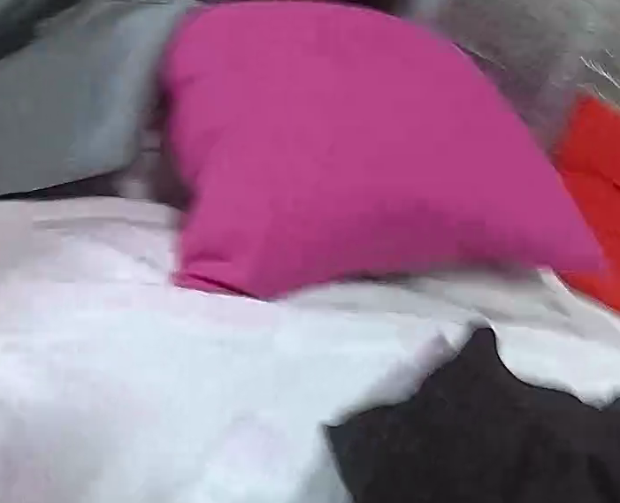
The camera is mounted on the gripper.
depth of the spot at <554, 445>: 10.7 inches
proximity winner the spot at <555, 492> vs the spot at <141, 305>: the spot at <555, 492>
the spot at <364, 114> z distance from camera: 17.7 inches
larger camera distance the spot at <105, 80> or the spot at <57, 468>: the spot at <105, 80>
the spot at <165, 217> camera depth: 18.3 inches
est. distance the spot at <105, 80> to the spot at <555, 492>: 19.1 inches
